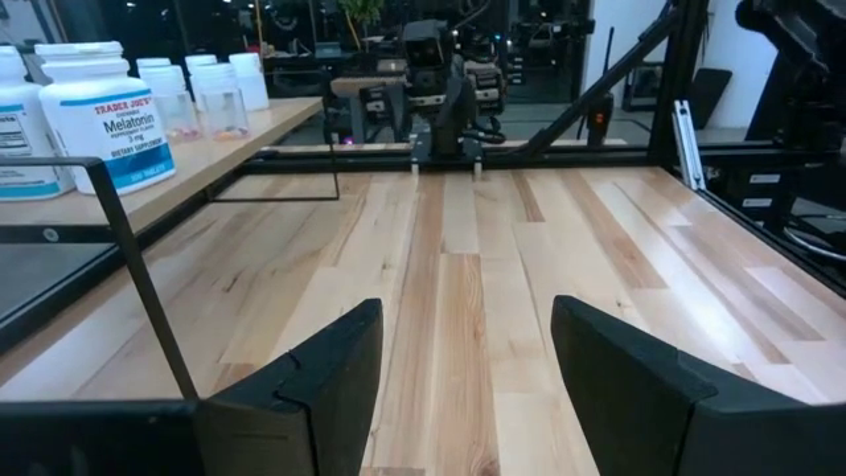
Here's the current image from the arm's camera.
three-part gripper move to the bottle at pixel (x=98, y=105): 197 millimeters to the left, 47 millimeters up, 155 millimeters forward.
